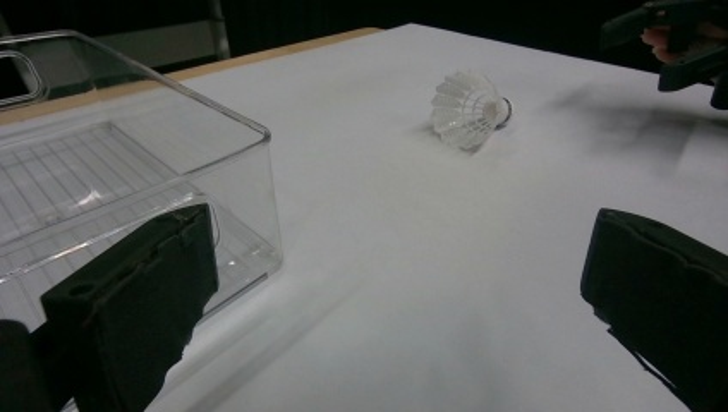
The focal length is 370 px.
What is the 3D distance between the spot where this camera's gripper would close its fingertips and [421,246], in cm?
11.3

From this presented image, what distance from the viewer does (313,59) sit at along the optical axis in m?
0.486

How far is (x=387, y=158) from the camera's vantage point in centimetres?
30.0

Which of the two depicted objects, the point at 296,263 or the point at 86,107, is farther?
the point at 86,107

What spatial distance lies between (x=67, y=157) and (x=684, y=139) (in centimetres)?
52.7

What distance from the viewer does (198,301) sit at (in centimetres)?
8.2

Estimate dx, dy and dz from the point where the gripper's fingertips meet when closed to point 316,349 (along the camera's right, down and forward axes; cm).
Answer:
(-3.1, 5.7, 5.4)

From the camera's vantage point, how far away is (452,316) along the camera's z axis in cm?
18.4

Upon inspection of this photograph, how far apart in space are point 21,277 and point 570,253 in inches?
9.89

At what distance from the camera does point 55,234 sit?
110 millimetres

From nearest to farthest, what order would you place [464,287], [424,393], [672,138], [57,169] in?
[424,393] < [464,287] < [57,169] < [672,138]

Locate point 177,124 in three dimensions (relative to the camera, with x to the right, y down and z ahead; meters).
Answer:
(-0.112, -0.049, 0.222)

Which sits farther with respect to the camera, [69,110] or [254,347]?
[69,110]

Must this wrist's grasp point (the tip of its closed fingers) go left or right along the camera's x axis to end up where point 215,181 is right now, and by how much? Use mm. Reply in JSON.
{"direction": "left", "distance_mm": 67}

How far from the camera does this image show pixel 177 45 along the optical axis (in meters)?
1.502

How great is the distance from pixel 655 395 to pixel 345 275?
14.7 cm

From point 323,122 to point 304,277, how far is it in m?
0.188

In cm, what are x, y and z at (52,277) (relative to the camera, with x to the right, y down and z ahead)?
(-9.3, 2.1, 11.0)

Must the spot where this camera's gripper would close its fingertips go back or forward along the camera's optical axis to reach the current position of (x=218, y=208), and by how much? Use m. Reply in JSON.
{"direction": "forward", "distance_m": 0.038}

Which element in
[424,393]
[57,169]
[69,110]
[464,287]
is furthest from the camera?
[69,110]

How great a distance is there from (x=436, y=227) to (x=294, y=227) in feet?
0.292

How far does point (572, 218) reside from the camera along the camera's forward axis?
0.816 feet

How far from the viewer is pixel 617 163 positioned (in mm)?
307

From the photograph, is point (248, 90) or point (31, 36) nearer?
point (31, 36)

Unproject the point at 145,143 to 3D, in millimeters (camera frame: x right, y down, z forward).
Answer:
(-168, -48, 284)

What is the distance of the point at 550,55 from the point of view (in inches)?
21.70

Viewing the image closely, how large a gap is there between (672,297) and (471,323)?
0.122 meters
